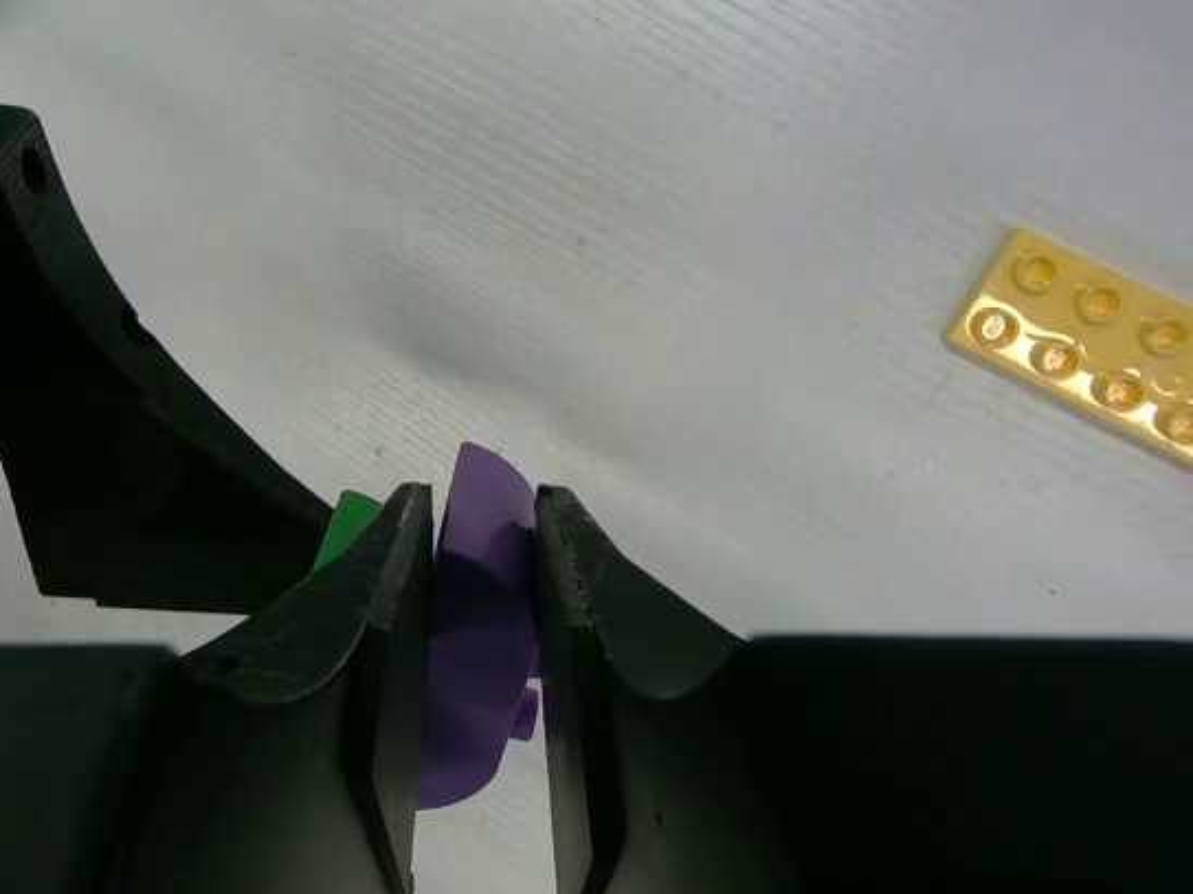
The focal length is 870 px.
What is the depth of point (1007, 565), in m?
0.23
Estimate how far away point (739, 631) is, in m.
0.25
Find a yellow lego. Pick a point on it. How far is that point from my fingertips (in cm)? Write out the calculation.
Where the fingertips would meet: at (482, 504), depth ~ 14.9 cm
Yellow lego: at (1049, 315), depth ~ 20.9 cm
Ahead = object depth - fingertip depth = 20.9 - 14.9 = 6.0 cm
Right of the fingertips ~ 13.8 cm
Down from the fingertips ~ -3.7 cm
Total distance = sqrt(ahead**2 + right**2 + down**2) = sqrt(6.0**2 + 13.8**2 + (-3.7)**2) = 15.5 cm
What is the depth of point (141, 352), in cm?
15.5
